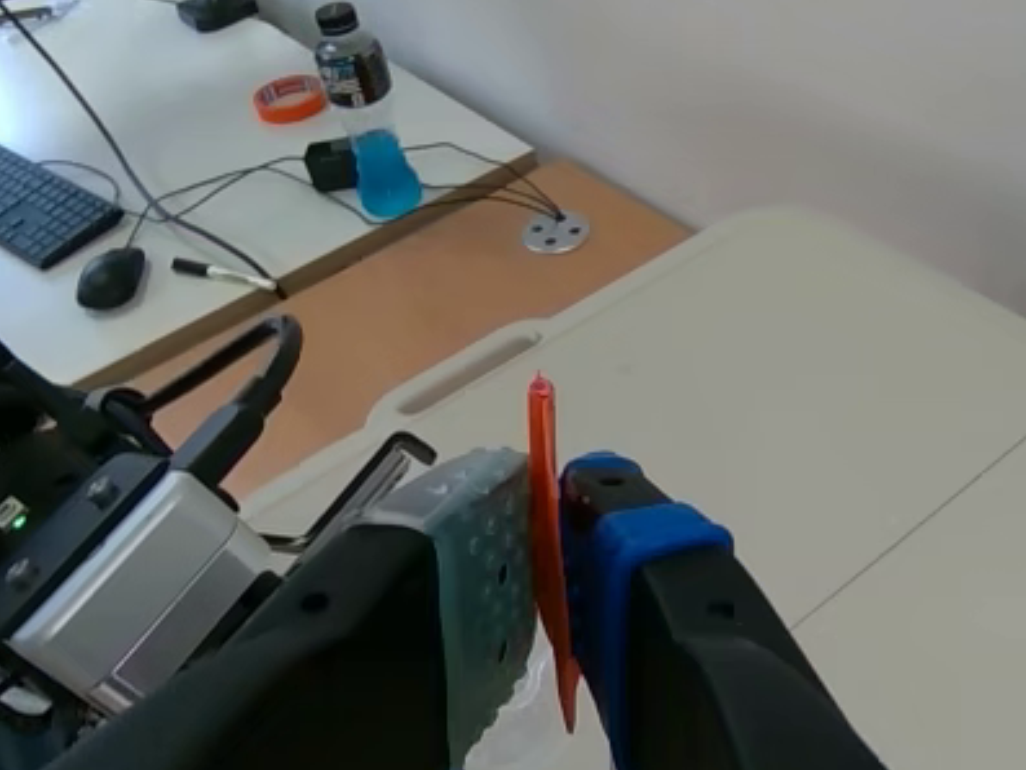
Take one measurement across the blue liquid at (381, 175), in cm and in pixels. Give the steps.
Real span ≈ 9.1 cm
Endpoints: (362, 135), (400, 212)
Span in pixels = sqrt((400 - 362)^2 + (212 - 135)^2) = 86 px
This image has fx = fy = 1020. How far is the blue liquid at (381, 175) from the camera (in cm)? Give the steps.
Depth = focal length * real span / span in pixels = 1020 * 9.1 / 86 = 107.9 cm
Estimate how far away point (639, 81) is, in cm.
101.2
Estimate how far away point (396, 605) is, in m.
0.094
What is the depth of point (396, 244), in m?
1.121
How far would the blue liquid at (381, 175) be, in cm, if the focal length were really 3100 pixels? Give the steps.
Depth = focal length * real span / span in pixels = 3100 * 9.1 / 86 = 328.0 cm
